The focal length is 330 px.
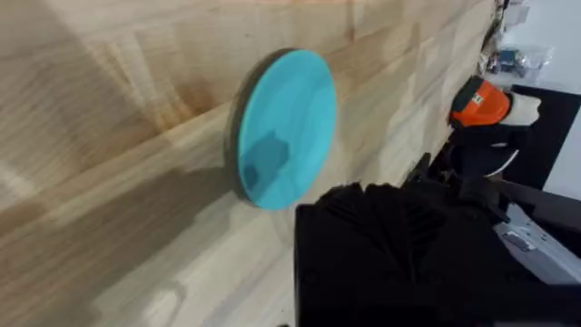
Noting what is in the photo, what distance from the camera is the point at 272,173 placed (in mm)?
233

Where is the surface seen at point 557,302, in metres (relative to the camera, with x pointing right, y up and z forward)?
(0.083, -0.042, 0.102)

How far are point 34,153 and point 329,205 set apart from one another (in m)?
0.123

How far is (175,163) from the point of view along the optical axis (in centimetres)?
16.8

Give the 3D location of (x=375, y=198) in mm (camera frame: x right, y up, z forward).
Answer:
(47, -17, 176)

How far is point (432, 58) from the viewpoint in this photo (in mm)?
511

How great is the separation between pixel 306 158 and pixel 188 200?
11.2 centimetres

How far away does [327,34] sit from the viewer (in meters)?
0.249

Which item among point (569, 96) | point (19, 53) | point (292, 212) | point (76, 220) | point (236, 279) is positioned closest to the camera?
point (19, 53)

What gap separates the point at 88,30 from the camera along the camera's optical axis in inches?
4.73

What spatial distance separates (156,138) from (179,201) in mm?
39

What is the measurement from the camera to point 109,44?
0.417ft

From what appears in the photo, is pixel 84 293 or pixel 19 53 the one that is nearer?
pixel 19 53

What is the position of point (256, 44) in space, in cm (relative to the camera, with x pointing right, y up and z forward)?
(-1.8, 7.1, 19.1)

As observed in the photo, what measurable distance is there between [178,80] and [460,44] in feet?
2.173

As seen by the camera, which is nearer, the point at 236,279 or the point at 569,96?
the point at 236,279

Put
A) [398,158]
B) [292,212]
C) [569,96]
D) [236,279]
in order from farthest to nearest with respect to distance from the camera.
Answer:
[569,96] > [398,158] > [292,212] > [236,279]

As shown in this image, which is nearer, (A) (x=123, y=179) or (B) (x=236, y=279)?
(A) (x=123, y=179)

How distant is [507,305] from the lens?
10.2cm

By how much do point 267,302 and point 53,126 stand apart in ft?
0.753

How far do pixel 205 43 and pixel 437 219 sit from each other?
5.63 inches

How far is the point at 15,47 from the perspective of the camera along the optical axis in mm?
105

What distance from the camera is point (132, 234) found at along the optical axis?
159mm
